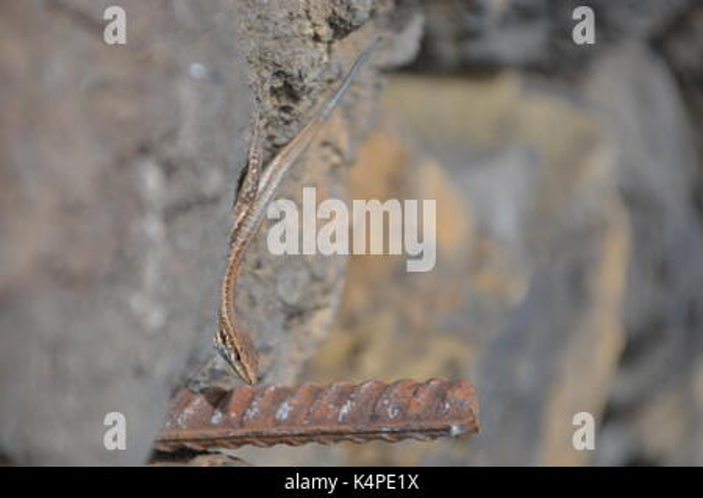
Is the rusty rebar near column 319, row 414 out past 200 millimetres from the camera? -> Yes.
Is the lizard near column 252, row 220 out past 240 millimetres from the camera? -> Yes.
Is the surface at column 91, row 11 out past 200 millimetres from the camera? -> Yes.
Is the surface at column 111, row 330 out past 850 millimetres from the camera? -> No.
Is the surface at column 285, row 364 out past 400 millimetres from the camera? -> Yes.
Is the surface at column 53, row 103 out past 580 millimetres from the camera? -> No.
